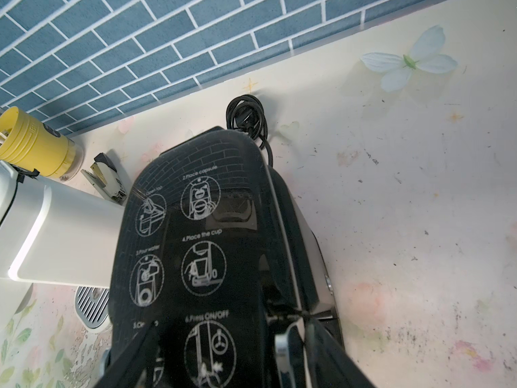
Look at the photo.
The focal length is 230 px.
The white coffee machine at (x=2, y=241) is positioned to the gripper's left.
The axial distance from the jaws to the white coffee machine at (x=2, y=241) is 5.1 inches.
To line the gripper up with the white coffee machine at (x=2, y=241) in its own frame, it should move 9.1 inches to the left and 2.1 inches down.
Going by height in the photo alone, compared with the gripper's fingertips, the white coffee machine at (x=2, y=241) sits higher.
